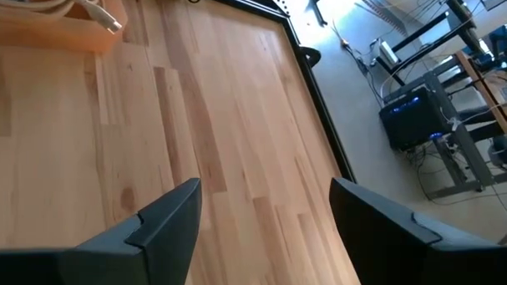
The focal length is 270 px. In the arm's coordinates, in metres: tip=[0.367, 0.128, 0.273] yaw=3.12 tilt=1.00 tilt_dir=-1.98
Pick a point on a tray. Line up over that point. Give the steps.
Tray: at (48, 28)
Going straight down, the gripper lands at: (130, 262)
Error right in the image ≈ -0.163 m
Error up in the image ≈ 0.253 m
Image right, in the arm's axes = (cos(yaw), sin(yaw)) = (cos(3.12), sin(3.12)) = (-1.000, 0.022)
Image up, in the arm's axes = (-sin(yaw), cos(yaw)) = (-0.022, -1.000)
Move = error right · image right + error up · image up = -0.163 · (-1.000, 0.022) + 0.253 · (-0.022, -1.000) = (0.157, -0.257) m
New position = tip + move = (0.367, 0.128) + (0.157, -0.257) = (0.524, -0.129) m
Length of the move = √(0.157² + (-0.257)²) = 0.301 m
Lined up already (within 0.02 m)? 0.301 ≥ 0.02, so no
